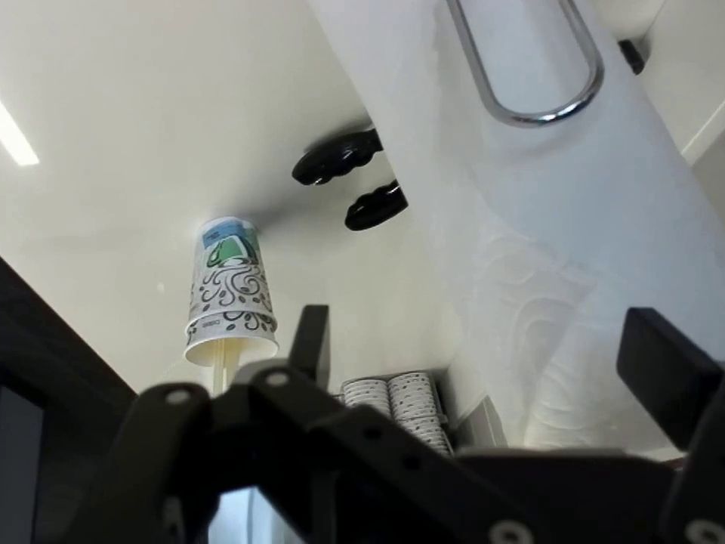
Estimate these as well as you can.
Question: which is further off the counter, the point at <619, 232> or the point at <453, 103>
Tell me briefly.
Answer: The point at <619, 232> is higher.

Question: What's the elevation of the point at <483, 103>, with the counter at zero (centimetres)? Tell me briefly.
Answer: It's 18.8 centimeters up.

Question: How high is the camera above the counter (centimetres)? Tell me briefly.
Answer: It's 33.9 centimeters up.

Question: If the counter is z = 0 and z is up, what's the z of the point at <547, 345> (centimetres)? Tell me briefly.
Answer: Its height is 28.3 centimeters.

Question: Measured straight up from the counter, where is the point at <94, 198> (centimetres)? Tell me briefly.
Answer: It's 0.0 centimeters up.

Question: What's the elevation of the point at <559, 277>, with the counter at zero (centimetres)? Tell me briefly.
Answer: Its height is 26.2 centimeters.

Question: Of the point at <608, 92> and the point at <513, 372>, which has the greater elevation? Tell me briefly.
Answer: The point at <513, 372> is higher.

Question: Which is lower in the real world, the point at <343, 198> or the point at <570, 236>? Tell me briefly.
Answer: It's the point at <343, 198>.

